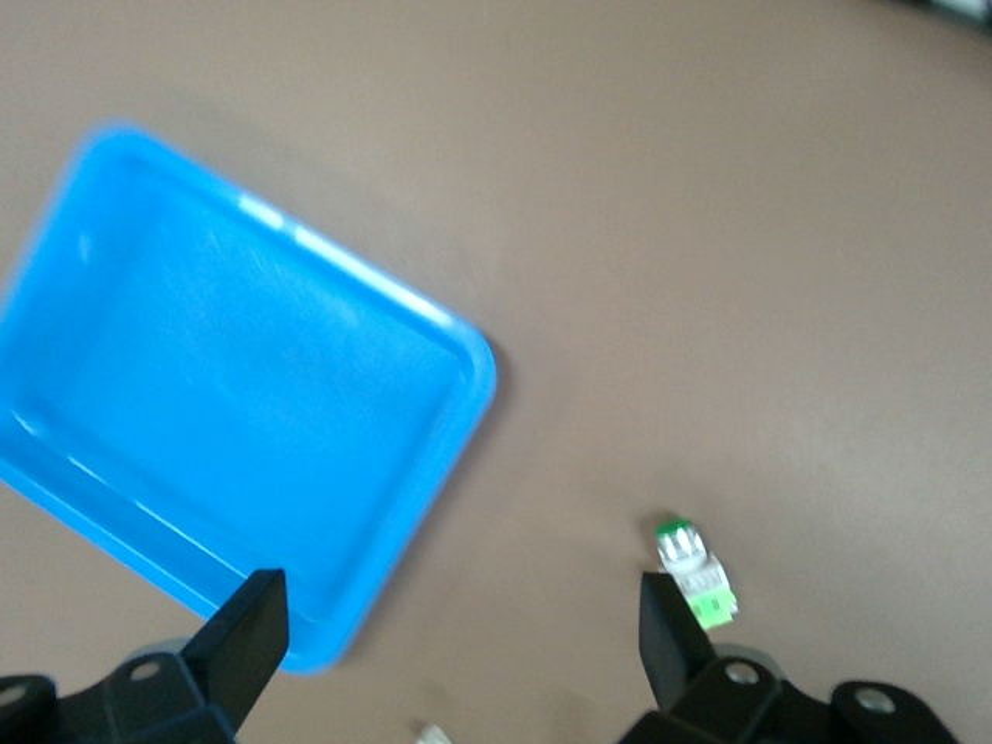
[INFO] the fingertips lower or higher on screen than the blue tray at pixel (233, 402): lower
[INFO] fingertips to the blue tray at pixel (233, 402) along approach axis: 26.8 centimeters
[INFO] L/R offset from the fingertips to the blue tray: 18.2 centimeters to the left
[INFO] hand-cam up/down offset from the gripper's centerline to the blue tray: 2.2 centimeters up
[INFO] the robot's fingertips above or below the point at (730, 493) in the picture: below
